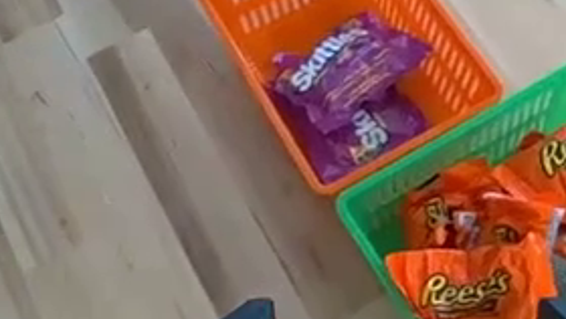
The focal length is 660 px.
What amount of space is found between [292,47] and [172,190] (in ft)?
0.395

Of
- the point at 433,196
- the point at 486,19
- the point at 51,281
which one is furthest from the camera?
the point at 486,19

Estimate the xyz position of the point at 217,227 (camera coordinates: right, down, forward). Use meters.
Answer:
(-0.037, 0.040, 0.389)

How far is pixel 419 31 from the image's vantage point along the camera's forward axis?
1.265 feet

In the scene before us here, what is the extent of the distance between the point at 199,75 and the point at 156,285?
13.6cm

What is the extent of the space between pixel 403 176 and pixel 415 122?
6.1 centimetres

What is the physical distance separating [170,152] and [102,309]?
3.98 inches

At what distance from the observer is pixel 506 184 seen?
0.325 m

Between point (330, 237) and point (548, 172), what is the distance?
127 millimetres

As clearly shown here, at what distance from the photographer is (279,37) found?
0.435 m

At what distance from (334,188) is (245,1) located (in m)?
0.148

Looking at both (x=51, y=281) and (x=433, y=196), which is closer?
(x=433, y=196)

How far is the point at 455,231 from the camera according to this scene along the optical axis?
0.320 m

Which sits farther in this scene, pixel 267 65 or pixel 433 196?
pixel 267 65

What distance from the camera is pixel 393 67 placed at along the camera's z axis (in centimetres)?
38.0

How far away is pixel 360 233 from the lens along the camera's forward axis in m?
0.315

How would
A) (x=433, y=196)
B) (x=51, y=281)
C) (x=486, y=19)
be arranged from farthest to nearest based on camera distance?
1. (x=486, y=19)
2. (x=51, y=281)
3. (x=433, y=196)

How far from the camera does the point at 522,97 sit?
0.332m

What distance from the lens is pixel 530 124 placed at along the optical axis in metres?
0.348

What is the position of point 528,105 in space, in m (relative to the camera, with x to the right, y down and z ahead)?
(0.130, -0.028, 0.339)

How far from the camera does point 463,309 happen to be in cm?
29.5

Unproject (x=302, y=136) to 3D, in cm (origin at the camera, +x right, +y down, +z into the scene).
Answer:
(1.3, -1.3, 39.4)
